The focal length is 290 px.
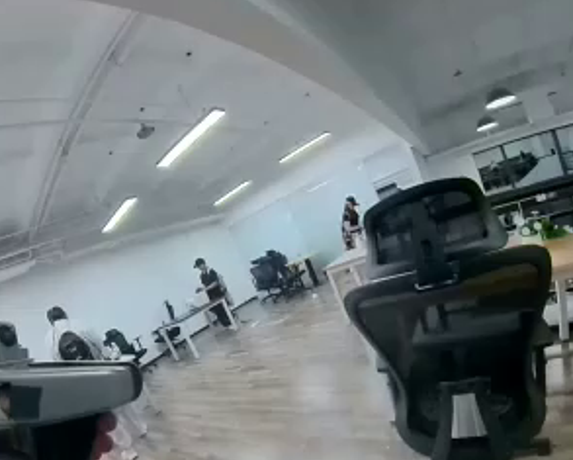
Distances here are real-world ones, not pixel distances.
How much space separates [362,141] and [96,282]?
6365 mm

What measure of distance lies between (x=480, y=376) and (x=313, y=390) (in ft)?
6.128

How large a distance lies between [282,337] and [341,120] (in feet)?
16.481

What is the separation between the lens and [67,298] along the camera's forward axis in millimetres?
4832

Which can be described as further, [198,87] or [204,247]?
[204,247]

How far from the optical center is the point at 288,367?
2.972 meters

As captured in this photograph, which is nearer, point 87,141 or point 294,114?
point 87,141

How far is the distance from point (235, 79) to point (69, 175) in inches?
115.29

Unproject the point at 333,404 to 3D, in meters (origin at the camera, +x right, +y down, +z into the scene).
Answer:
(0.376, 1.292, 1.952)

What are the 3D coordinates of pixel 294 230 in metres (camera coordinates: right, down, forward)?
(0.170, -0.007, 6.558)

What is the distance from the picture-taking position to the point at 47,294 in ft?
15.098

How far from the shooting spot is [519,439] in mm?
620

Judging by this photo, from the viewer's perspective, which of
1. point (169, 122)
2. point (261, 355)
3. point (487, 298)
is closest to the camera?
point (487, 298)

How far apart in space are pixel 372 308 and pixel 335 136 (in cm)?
661.1

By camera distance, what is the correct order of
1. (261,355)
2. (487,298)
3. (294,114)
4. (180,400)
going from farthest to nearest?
1. (294,114)
2. (261,355)
3. (180,400)
4. (487,298)

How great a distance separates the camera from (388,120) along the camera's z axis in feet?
12.381

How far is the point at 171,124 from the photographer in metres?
4.601

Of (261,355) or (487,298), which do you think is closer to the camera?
(487,298)

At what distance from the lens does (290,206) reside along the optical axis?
6.746m

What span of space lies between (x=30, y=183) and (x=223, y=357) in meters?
3.851

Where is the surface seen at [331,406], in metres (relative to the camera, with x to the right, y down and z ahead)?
(0.358, 1.292, 1.925)

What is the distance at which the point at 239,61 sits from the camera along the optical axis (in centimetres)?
398.9

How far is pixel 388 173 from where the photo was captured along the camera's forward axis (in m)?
6.500
